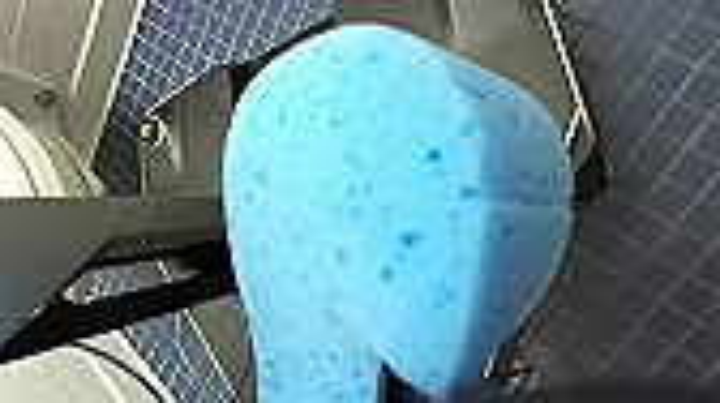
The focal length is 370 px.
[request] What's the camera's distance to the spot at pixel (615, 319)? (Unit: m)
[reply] 0.605 m.
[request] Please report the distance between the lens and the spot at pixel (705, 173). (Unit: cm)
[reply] 54.6 cm.
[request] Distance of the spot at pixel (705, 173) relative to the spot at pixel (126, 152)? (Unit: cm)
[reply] 133.2 cm.
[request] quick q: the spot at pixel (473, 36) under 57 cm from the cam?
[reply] Yes.
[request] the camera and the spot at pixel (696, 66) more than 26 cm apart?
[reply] Yes.
